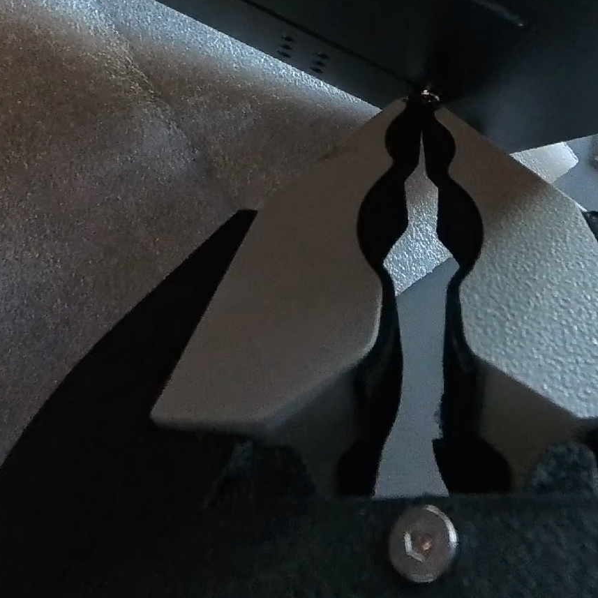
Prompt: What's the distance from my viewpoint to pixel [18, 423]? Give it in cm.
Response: 14.1cm.

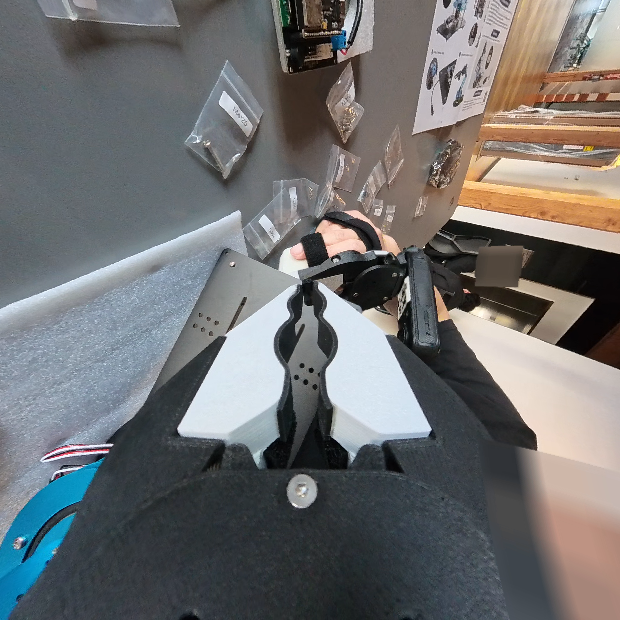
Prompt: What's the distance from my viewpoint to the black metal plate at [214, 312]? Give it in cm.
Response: 22.0cm.

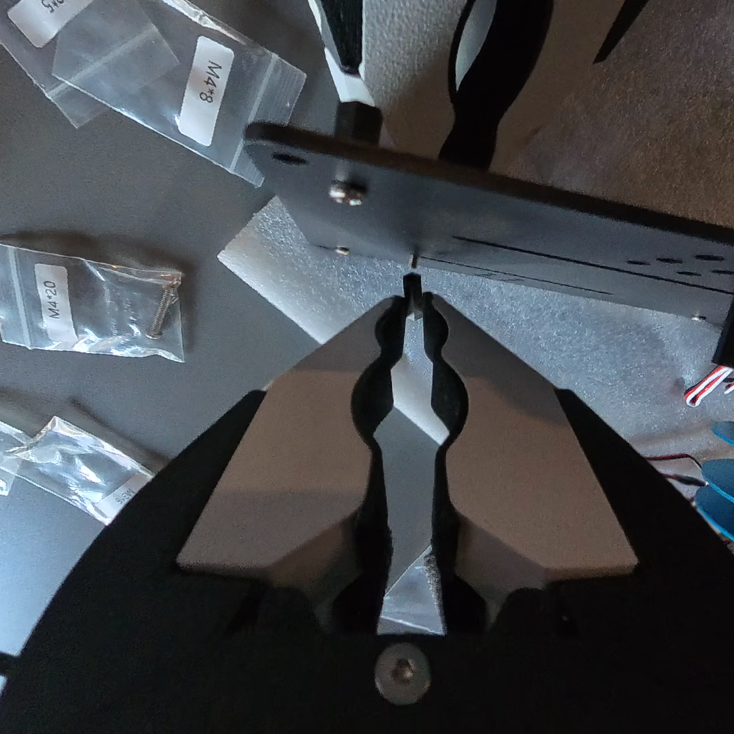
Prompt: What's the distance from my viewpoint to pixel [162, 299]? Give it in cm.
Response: 18.4cm.

